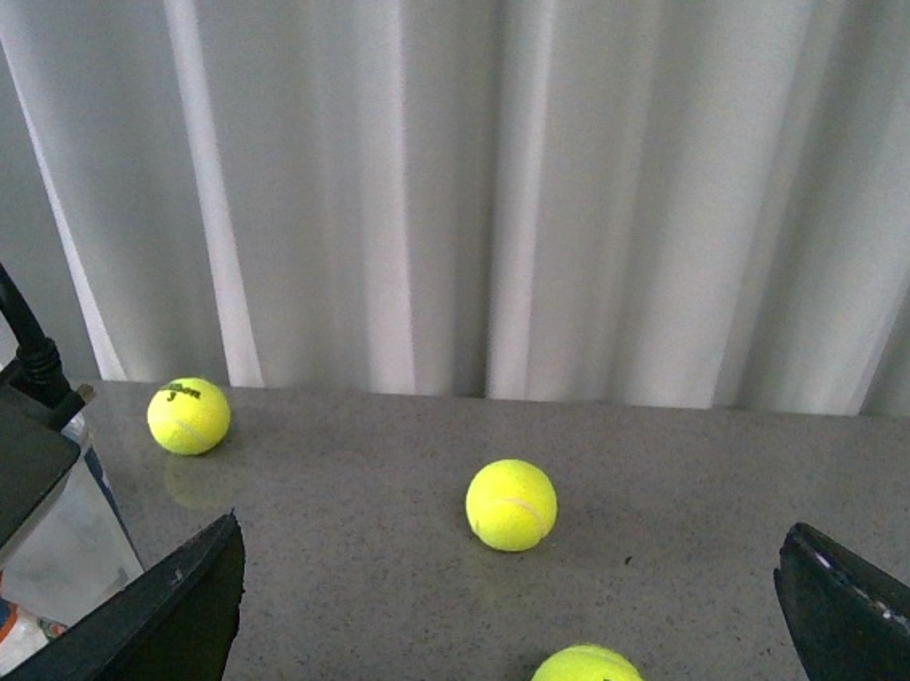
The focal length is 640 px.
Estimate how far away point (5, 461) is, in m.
0.164
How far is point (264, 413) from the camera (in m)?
0.651
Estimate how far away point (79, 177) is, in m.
0.567
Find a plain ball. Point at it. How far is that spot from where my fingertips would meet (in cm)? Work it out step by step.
Where the fingertips would meet: pixel (497, 536), depth ≈ 10.0 cm
Plain ball: pixel (512, 503), depth ≈ 45.4 cm
Ahead = object depth - fingertip depth = 45.4 - 10.0 = 35.4 cm
Right of the fingertips ≈ 3.8 cm
Down from the fingertips ≈ 5.6 cm
Distance = √(ahead² + right² + down²) = √(35.4² + 3.8² + 5.6²) = 36.0 cm
